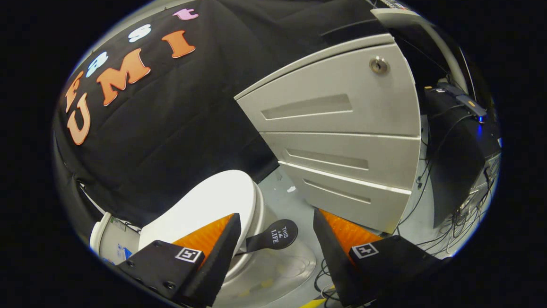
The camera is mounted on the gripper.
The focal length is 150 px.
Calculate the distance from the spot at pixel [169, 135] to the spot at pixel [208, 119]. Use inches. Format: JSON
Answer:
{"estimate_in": 8.7}
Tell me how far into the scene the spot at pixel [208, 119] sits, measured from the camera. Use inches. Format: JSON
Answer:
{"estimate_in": 28.8}
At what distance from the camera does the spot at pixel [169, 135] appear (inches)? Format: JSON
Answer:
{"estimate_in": 25.2}
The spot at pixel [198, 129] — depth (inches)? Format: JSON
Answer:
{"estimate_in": 28.2}
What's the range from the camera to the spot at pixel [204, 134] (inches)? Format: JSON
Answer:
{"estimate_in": 29.0}
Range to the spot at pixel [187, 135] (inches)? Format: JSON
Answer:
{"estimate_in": 27.1}
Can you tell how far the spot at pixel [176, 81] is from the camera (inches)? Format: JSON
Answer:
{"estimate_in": 23.5}
